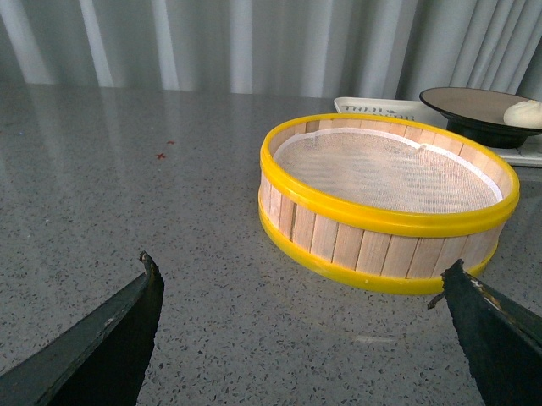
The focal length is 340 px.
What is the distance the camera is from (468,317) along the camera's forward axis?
0.288 feet

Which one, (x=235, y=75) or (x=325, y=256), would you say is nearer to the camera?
(x=325, y=256)

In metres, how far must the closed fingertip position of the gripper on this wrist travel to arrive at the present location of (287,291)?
0.146

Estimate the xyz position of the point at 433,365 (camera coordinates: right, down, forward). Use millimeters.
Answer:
(95, 93, 197)

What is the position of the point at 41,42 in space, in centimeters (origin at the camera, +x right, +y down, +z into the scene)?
(-46.1, -33.3, 67.2)

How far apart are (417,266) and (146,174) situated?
0.992 feet

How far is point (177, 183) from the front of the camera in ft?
1.228

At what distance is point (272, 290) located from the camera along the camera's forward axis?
24.3cm

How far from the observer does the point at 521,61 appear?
2.202ft

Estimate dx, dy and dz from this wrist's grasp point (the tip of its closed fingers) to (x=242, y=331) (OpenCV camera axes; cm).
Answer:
(-2.7, 5.6, 11.0)

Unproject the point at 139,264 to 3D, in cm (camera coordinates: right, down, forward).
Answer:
(-10.2, 4.4, 26.1)

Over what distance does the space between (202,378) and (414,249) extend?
15.4 centimetres

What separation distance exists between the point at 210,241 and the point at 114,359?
0.709ft

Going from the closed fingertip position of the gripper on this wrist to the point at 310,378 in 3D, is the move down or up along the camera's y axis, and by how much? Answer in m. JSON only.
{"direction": "down", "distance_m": 0.073}

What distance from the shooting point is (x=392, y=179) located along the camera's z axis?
340 millimetres

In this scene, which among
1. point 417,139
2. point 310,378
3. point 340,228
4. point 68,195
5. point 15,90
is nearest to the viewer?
point 310,378

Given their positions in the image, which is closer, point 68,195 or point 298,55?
point 68,195

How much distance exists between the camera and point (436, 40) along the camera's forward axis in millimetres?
655

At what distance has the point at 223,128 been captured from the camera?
54.1 centimetres

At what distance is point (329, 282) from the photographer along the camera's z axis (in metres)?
0.252

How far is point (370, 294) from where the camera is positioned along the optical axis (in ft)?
0.801

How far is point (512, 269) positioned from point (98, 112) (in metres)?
0.637

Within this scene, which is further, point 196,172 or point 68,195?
point 196,172

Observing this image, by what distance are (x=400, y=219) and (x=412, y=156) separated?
0.636ft

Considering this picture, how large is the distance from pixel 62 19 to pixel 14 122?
0.282 meters

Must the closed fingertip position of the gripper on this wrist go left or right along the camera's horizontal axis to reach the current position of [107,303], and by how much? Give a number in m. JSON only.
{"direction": "left", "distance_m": 0.048}

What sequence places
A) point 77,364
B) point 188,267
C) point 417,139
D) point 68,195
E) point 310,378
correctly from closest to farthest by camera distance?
point 77,364, point 310,378, point 188,267, point 68,195, point 417,139
